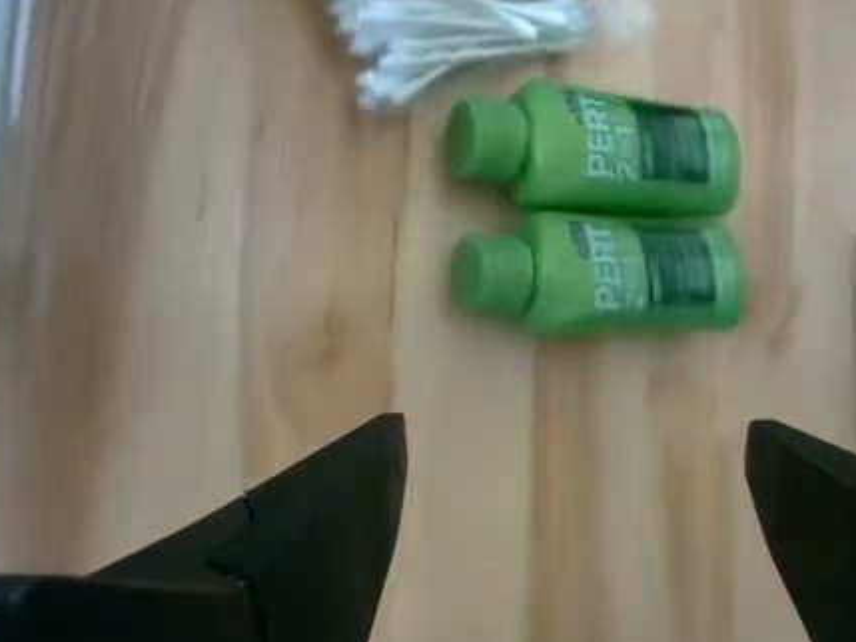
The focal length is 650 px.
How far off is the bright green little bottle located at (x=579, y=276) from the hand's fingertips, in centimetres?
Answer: ~8.0 centimetres
